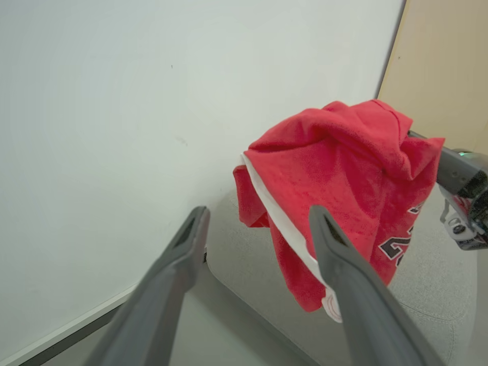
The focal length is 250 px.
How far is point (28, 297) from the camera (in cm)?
45.7
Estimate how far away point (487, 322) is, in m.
0.747
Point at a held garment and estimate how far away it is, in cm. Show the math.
Position in the image: (344, 167)
Edges: (247, 149), (409, 244)
Size in pixels = sqrt((409 - 247)^2 + (244 - 149)^2) = 188 px
Physical size: about 14.1 cm
Depth = focal length * physical size / size in pixels = 250 * 14.1 / 188 = 18.8 cm
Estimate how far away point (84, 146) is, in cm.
44.5
